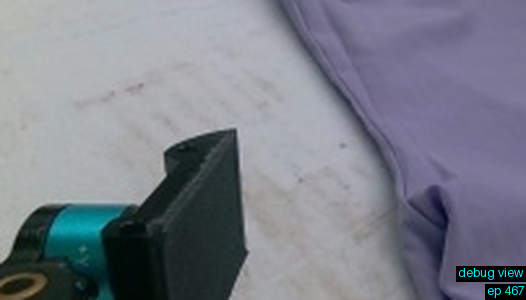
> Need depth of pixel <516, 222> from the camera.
18.3cm
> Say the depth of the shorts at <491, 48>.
28.2cm
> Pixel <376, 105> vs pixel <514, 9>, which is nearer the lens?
Pixel <376, 105>
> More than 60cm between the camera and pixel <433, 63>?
Nope
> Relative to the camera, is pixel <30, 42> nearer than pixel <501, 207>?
Nope
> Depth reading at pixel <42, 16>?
24.7cm
